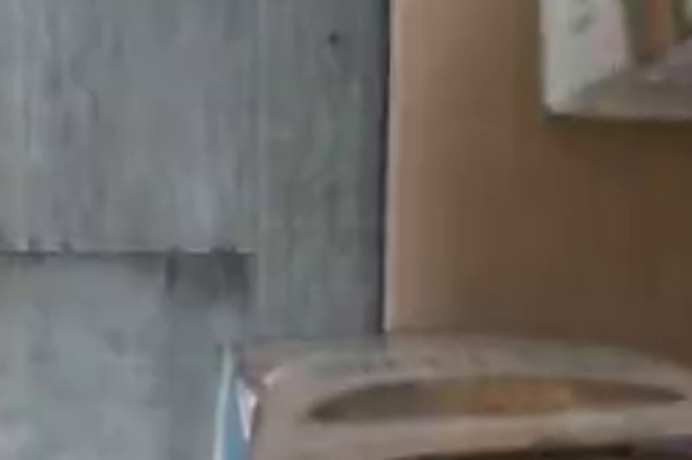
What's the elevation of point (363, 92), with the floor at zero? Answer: about 0.000 m
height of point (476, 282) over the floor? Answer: about 0.079 m
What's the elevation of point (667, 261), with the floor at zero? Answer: about 0.079 m
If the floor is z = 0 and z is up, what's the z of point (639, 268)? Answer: about 0.079 m
